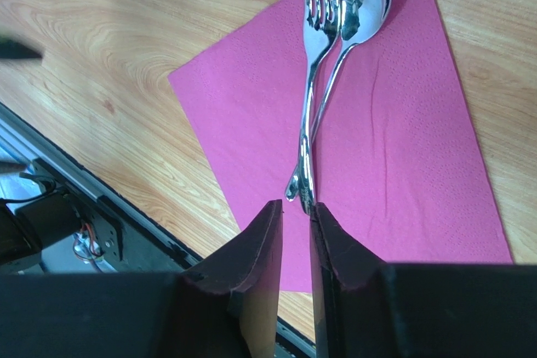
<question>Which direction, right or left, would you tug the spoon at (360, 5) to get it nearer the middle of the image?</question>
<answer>left</answer>
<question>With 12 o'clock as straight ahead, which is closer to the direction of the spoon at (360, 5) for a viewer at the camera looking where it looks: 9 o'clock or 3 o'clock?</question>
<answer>3 o'clock</answer>
